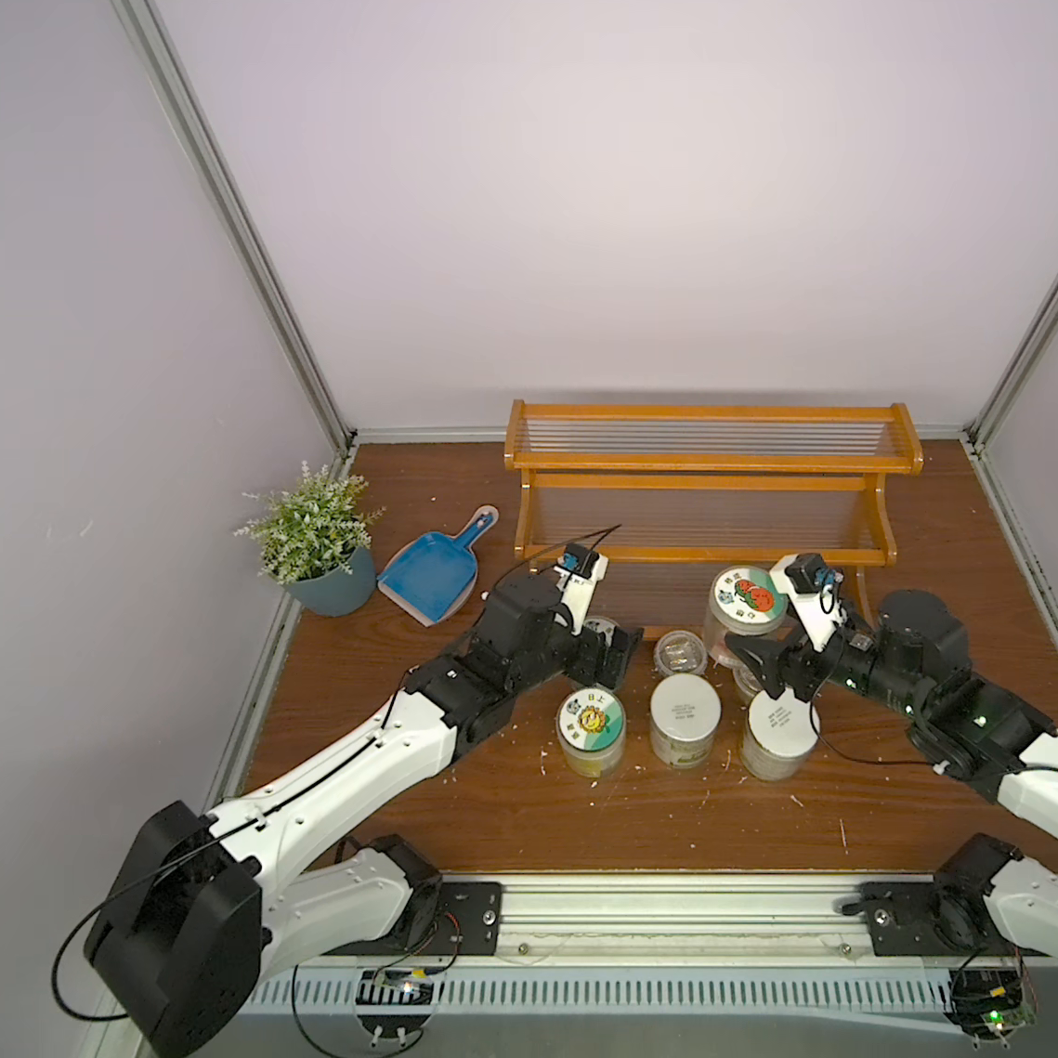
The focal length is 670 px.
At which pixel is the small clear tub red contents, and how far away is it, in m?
(678, 651), 0.893 m
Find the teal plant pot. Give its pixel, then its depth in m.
(342, 591), 0.915 m
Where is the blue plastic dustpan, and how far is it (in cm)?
(431, 575), 104.8 cm
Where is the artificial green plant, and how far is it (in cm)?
(311, 527), 89.0 cm
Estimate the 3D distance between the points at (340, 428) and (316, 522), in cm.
41.4
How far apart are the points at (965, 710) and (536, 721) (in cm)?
53.8
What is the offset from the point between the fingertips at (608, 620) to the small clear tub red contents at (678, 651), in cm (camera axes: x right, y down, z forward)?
9.1, 5.5, 6.8
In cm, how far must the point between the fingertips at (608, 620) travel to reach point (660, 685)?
10.3
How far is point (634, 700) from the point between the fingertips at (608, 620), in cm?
10.4
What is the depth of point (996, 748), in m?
0.534
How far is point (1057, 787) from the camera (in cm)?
50.1
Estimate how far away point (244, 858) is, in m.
0.425
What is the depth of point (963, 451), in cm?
122.2
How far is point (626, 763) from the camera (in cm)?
85.9
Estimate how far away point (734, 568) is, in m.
0.757
